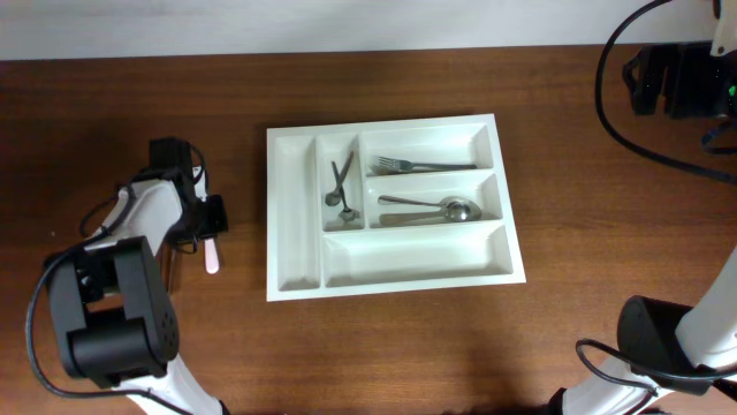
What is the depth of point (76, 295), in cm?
48.1
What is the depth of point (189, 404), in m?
0.60
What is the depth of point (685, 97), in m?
0.49
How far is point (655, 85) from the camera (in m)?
0.50
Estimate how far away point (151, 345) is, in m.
0.48
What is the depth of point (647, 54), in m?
0.49
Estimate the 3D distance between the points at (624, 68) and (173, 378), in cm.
58.4
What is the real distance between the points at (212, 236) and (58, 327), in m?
0.40
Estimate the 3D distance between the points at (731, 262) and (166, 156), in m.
0.68
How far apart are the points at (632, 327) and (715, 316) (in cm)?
9.9
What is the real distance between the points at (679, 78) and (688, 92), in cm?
1.6
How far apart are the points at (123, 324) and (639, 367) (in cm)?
47.6
